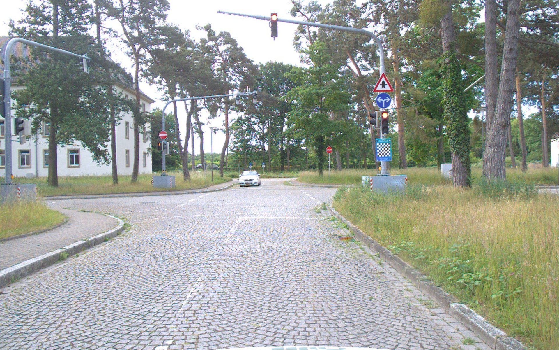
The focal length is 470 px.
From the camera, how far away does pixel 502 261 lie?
568 cm

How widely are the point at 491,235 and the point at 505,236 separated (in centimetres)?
23

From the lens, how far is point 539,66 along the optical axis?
20878 millimetres

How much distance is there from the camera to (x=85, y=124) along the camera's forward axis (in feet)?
100

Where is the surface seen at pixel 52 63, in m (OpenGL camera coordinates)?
(-15.67, 6.99, -31.79)

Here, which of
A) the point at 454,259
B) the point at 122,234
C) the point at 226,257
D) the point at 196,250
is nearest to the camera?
the point at 454,259

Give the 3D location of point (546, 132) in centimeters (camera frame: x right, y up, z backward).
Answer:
(3737, 532, -6696)

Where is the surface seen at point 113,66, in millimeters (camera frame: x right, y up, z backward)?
(-12074, 7112, -33280)

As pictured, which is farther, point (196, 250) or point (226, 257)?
point (196, 250)

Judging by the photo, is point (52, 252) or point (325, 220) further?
point (325, 220)

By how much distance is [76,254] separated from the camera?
30.9 feet

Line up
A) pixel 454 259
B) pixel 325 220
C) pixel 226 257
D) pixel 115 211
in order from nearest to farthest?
pixel 454 259
pixel 226 257
pixel 325 220
pixel 115 211

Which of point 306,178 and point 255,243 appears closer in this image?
point 255,243

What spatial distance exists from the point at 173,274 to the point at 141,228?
7176mm

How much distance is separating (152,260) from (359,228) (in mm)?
5438

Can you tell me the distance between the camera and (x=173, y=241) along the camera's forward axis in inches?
410

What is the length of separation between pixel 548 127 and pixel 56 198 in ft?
253

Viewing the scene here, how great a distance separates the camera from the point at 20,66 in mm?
30614

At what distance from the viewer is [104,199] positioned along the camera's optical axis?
27.0 m

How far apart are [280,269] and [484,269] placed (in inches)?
115

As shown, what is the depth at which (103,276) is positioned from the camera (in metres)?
7.05

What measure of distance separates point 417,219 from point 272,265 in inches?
155

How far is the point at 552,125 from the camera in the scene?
7987 cm
